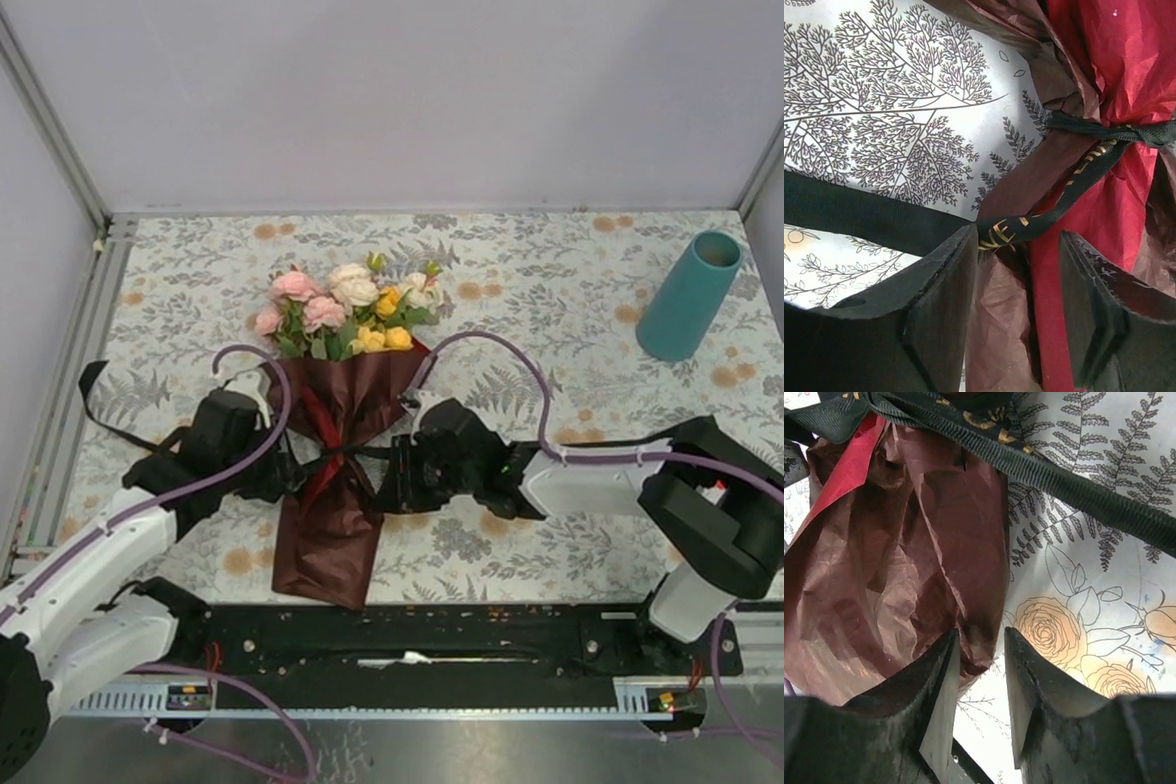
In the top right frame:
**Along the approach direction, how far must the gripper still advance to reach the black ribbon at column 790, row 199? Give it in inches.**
1.0

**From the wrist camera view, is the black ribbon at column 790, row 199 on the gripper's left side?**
Yes.

